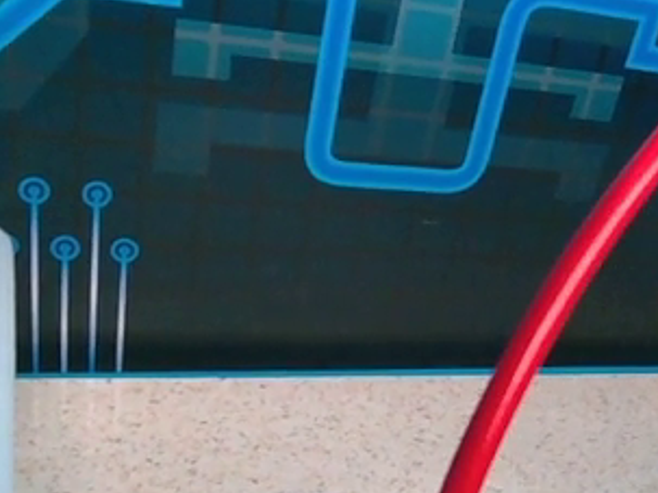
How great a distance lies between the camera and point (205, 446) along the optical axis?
1.750 ft

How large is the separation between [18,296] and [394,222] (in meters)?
0.256

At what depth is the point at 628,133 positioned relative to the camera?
0.611 metres

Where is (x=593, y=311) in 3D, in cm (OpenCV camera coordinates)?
(22.0, 5.4, 68.6)

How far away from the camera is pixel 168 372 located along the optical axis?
0.620 metres

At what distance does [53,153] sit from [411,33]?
9.14 inches

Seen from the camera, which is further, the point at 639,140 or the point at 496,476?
the point at 639,140

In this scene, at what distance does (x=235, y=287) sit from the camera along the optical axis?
600 mm

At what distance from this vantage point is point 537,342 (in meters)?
0.060

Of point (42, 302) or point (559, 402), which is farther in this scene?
point (559, 402)

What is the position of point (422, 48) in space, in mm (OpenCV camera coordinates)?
(60, -126, 547)

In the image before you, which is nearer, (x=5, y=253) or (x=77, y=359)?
(x=5, y=253)

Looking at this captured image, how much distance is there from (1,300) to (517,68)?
35.2 cm

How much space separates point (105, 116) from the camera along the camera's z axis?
52.3 cm

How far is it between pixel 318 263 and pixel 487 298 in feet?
0.470

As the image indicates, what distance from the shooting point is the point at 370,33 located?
53.5cm

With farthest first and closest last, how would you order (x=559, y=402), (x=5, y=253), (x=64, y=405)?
1. (x=559, y=402)
2. (x=64, y=405)
3. (x=5, y=253)

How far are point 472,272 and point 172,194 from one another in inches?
9.10

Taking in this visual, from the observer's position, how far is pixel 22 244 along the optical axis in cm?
54.9

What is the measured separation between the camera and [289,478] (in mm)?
518

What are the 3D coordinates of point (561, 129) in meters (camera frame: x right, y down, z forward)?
(0.166, -0.083, 0.597)

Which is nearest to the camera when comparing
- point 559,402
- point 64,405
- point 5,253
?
point 5,253

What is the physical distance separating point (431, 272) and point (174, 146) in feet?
0.691
